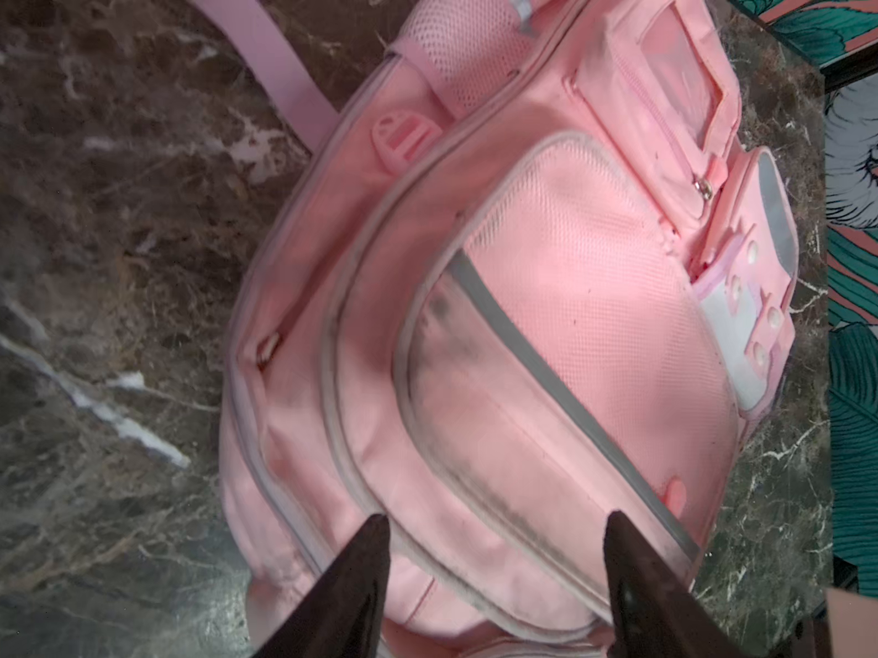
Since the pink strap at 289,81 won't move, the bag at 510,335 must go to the left in the image to meet it.
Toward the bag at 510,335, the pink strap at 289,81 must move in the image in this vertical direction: down.
